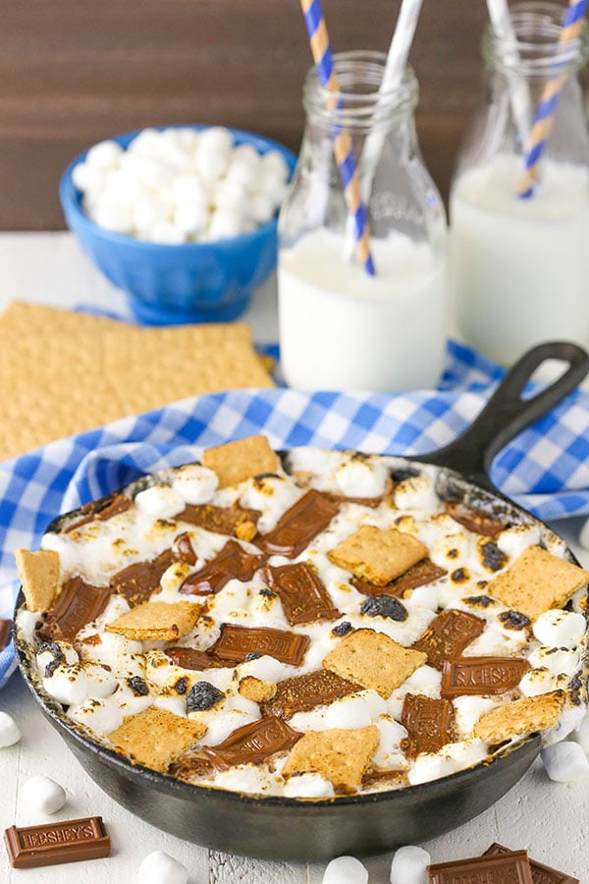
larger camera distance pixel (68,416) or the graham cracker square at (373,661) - pixel (68,416)
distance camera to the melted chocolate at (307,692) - 66.8 cm
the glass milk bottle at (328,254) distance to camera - 82.3 cm
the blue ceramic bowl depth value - 87.8 cm
